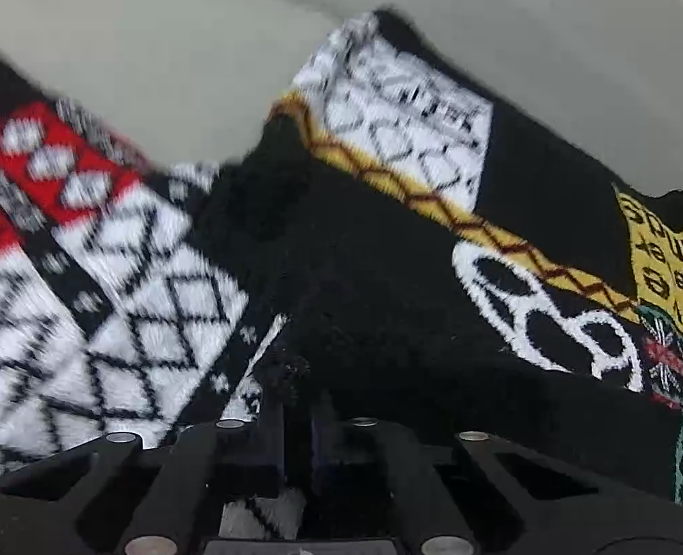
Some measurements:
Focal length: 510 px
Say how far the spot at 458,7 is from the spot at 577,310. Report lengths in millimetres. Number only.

317

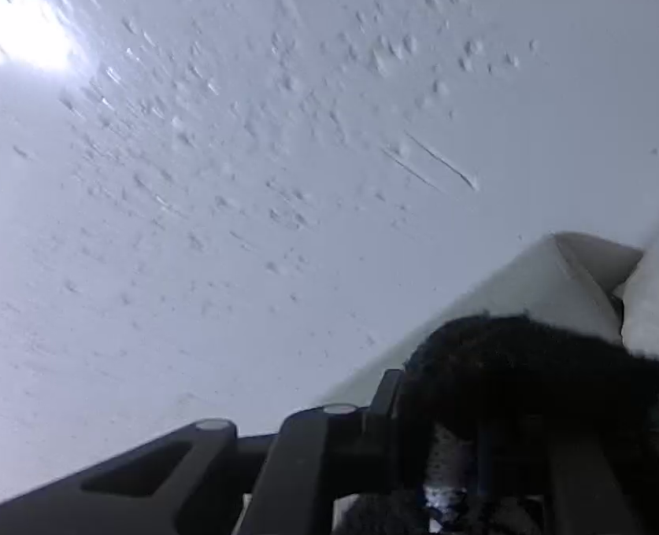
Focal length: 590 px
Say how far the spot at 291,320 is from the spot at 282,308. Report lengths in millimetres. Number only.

23

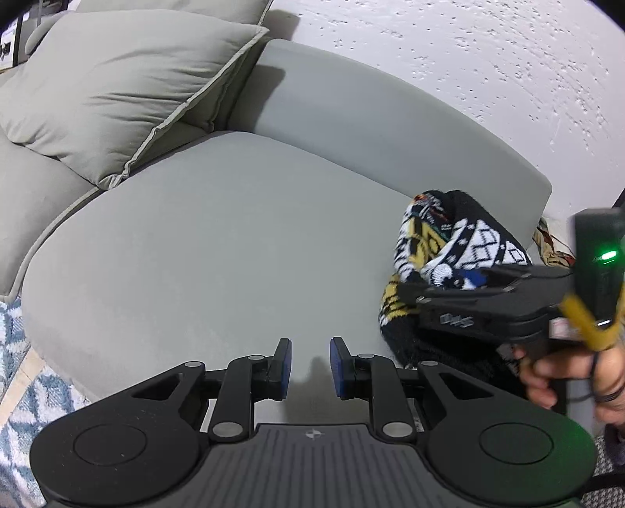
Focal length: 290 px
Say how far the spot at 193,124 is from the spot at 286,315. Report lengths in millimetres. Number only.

561

